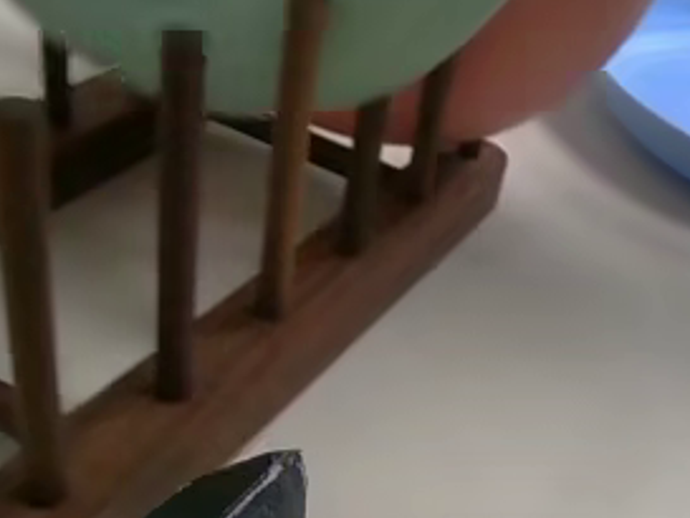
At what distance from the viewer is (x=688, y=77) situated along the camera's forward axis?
0.454 m

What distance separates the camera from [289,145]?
221 millimetres

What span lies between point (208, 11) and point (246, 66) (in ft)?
0.046

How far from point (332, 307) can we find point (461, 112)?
0.250ft

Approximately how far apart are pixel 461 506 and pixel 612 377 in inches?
2.84

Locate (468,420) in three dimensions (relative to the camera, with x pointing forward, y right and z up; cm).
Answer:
(25.0, 3.2, -4.1)

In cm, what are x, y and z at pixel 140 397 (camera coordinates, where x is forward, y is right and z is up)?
(21.5, -4.3, -3.0)

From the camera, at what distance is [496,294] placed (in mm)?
298

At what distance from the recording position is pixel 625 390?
26.8cm

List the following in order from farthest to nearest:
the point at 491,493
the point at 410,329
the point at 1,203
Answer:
1. the point at 410,329
2. the point at 491,493
3. the point at 1,203

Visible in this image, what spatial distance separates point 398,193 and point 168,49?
13.4cm

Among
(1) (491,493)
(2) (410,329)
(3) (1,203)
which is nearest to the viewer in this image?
(3) (1,203)

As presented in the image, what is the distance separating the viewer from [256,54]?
230mm

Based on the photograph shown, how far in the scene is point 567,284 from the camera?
0.308 meters

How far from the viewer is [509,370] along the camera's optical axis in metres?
0.269

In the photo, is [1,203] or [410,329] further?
[410,329]

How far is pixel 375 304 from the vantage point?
0.274m

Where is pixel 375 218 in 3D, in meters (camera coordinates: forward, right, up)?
(0.292, 0.009, 0.011)

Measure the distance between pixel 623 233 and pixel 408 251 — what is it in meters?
0.093

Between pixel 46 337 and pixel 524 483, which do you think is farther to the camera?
pixel 524 483

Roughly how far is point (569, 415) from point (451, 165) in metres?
0.099

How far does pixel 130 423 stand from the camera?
20.8 cm
